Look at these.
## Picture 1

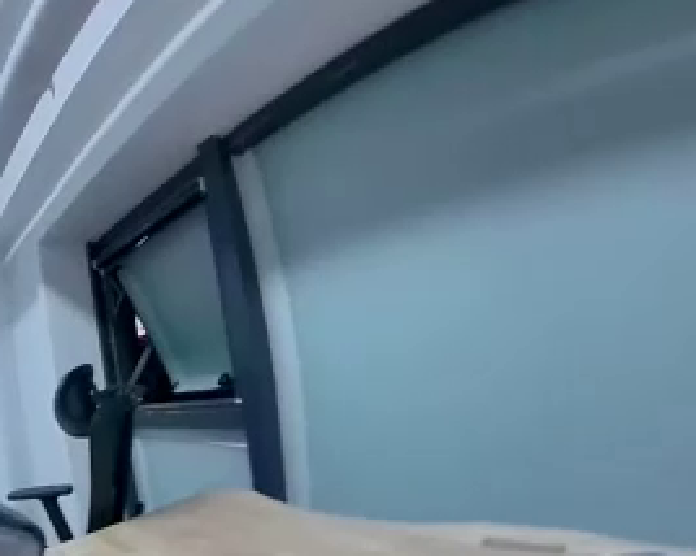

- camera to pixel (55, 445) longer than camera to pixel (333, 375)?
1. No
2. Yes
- 2. Yes
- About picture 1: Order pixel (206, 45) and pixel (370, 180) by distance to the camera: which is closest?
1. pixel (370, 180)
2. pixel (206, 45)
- 2. pixel (206, 45)
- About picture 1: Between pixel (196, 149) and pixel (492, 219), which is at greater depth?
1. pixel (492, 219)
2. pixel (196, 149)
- 2. pixel (196, 149)
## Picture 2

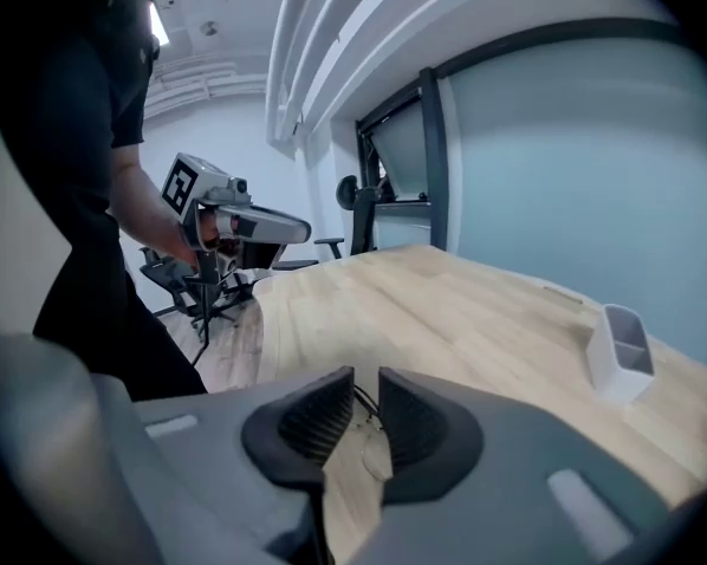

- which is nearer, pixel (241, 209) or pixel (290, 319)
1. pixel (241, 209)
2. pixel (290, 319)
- 1. pixel (241, 209)
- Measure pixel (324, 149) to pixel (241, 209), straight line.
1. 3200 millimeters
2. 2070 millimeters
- 2. 2070 millimeters
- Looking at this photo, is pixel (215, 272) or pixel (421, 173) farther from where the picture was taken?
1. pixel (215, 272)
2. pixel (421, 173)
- 2. pixel (421, 173)
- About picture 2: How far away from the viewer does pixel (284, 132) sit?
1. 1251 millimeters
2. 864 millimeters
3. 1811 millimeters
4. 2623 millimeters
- 3. 1811 millimeters
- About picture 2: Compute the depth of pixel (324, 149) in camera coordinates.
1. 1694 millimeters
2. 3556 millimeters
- 1. 1694 millimeters
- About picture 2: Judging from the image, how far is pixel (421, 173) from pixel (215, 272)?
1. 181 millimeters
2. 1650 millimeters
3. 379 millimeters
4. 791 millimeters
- 2. 1650 millimeters
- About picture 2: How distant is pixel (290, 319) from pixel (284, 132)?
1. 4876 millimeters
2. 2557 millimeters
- 2. 2557 millimeters
